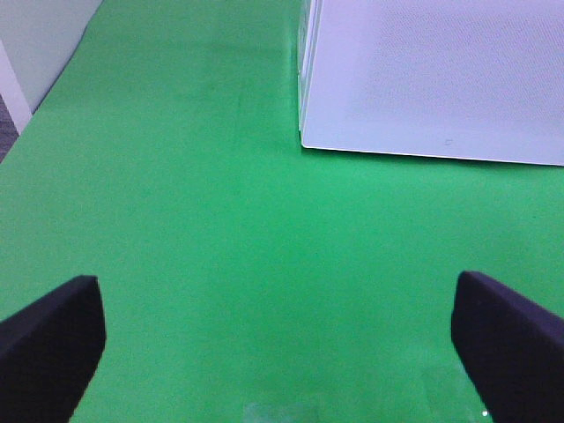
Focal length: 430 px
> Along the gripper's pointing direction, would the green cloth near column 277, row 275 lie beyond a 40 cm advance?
no
